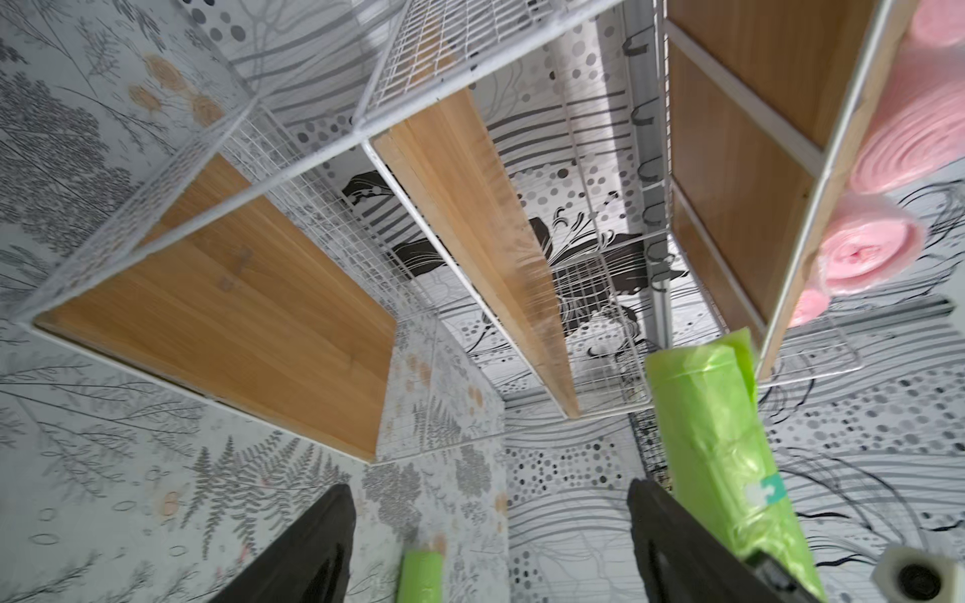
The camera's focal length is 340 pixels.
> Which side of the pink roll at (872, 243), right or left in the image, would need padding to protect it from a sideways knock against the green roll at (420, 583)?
left
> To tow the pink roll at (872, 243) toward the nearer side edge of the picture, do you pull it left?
no
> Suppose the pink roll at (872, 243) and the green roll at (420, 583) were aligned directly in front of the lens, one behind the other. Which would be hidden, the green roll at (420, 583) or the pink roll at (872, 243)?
the green roll
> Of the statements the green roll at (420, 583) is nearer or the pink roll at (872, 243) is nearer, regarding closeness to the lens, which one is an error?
the green roll is nearer
